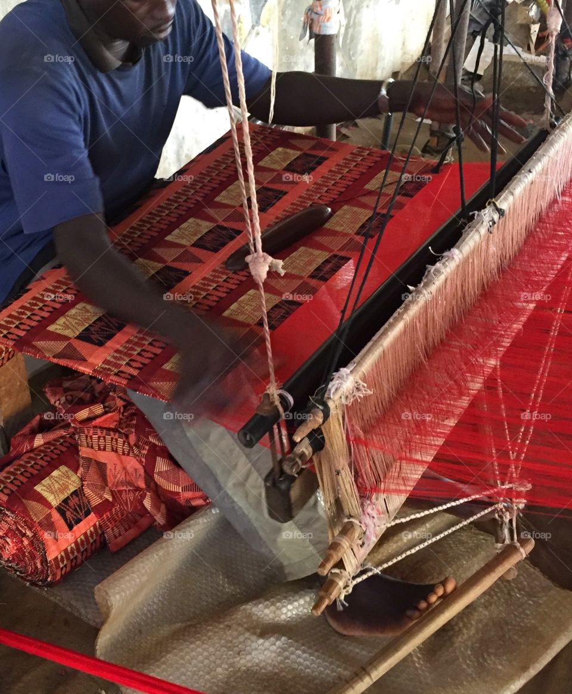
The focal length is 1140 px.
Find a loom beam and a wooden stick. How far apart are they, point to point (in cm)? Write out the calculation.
Loom beam: pixel (385, 299), depth ≈ 199.4 cm
Wooden stick: pixel (340, 546), depth ≈ 181.2 cm
Gap across the image ≈ 41.2 cm
Depth gap = 199.4 − 181.2 = 18.2 cm
Distance = √(gap across the image² + depth gap²) = √(41.2² + 18.2²) = 45.0 cm
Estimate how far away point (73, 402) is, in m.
2.681
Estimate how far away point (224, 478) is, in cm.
236.6
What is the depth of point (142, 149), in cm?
261.2
